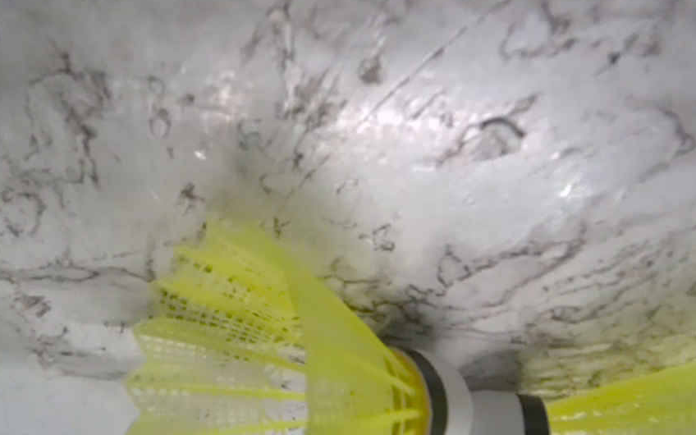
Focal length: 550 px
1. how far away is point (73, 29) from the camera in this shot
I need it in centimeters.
~7.4 cm.
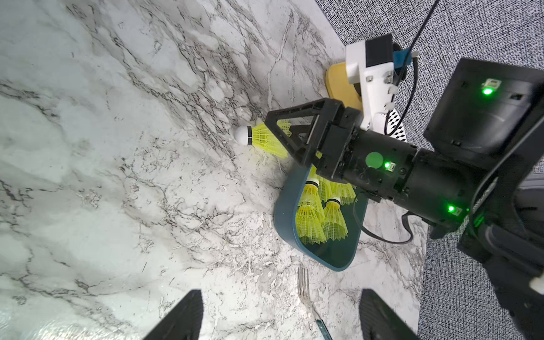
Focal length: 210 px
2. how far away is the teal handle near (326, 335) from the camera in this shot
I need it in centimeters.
~38.0 cm.
